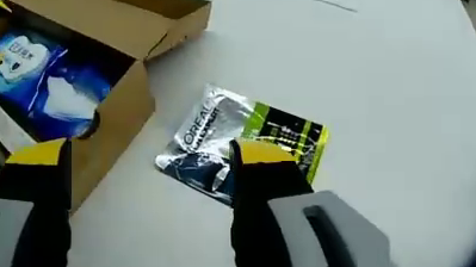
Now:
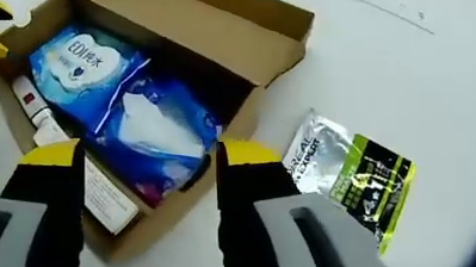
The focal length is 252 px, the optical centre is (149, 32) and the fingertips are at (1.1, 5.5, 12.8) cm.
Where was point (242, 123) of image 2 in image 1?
[135, 93]
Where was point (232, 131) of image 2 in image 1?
[118, 95]
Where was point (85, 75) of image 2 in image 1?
[20, 68]
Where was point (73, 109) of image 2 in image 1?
[12, 94]
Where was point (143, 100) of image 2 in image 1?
[62, 82]
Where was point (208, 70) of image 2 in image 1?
[110, 53]
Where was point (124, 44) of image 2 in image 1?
[50, 40]
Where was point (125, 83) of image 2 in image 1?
[49, 69]
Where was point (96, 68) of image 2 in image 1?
[28, 61]
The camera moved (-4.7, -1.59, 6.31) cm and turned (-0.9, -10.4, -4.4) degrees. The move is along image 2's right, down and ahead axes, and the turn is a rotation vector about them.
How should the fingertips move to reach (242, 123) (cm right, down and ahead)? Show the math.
Match in image 1: (135, 93)
Lens distortion: too large to triangulate
Estimated depth ~ 16.1 cm
Right of the camera ~ 6.6 cm
Down from the camera ~ 6.4 cm
Offset = (right, down, depth) - fingertips = (6.6, 6.4, 16.1) - (1.1, 5.5, 12.8) = (5.5, 0.9, 3.3) cm
Between the fingers? no
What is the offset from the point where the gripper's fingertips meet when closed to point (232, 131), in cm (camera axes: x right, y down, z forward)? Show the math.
Match in image 1: (118, 95)
Lens distortion: too large to triangulate
Estimated depth ~ 15.1 cm
Right of the camera ~ 5.5 cm
Down from the camera ~ 6.6 cm
Offset = (right, down, depth) - fingertips = (5.5, 6.6, 15.1) - (1.1, 5.5, 12.8) = (4.4, 1.1, 2.3) cm
Between the fingers? no
